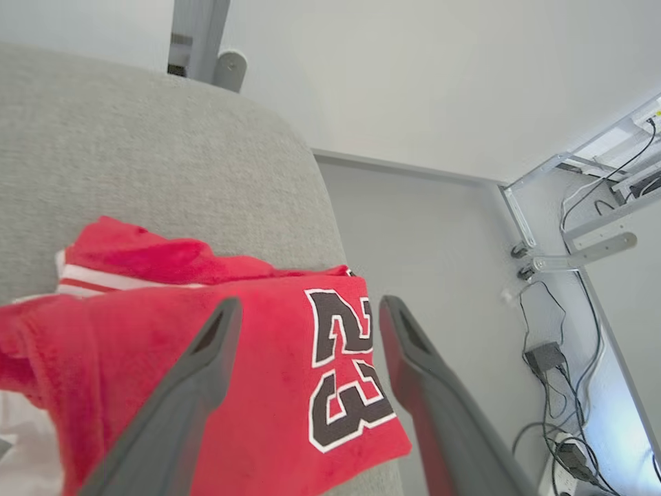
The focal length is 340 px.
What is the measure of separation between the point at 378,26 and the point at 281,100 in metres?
0.181

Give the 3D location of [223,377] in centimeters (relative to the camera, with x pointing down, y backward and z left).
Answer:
(3.2, -8.2, 2.7)

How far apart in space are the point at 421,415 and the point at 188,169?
0.833ft

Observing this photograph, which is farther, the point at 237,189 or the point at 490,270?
the point at 490,270

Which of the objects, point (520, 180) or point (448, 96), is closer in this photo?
point (448, 96)

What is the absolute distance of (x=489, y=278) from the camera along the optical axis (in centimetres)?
97.1

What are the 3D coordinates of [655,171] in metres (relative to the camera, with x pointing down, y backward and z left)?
(-0.321, -1.525, -1.375)

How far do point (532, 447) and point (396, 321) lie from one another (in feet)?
2.940

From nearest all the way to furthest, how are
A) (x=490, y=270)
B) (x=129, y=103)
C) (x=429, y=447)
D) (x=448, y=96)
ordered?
(x=429, y=447) → (x=129, y=103) → (x=448, y=96) → (x=490, y=270)

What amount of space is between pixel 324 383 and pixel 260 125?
0.897 ft

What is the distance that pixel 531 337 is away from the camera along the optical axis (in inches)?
36.96

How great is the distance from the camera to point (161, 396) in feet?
0.214

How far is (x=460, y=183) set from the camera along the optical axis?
1131mm

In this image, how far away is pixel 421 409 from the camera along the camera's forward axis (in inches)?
2.97

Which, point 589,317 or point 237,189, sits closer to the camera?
point 237,189

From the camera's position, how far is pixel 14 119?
0.708 ft

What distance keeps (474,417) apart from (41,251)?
225mm

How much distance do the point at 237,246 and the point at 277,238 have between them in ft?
0.125

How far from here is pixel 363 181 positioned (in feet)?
3.001

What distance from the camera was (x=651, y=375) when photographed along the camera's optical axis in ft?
2.643

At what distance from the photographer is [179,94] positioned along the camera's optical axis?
309mm

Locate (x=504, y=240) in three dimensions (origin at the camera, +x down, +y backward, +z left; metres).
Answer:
(-0.023, -1.099, -0.534)

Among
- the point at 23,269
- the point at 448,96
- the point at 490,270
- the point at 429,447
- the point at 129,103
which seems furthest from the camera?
the point at 490,270
